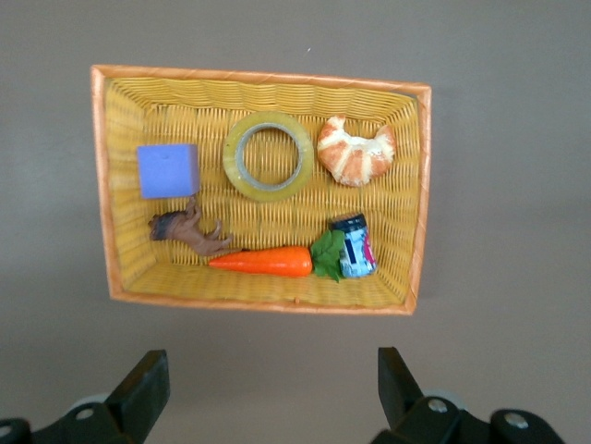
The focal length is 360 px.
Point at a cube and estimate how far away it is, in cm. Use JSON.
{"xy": [169, 166], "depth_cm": 42.2}
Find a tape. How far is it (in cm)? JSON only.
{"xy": [261, 191], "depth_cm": 44.3}
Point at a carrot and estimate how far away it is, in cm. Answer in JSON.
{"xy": [283, 261], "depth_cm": 47.4}
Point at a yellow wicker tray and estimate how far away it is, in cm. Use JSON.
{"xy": [142, 105], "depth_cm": 45.4}
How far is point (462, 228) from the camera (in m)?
0.502
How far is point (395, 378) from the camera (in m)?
0.122
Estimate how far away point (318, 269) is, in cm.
47.9
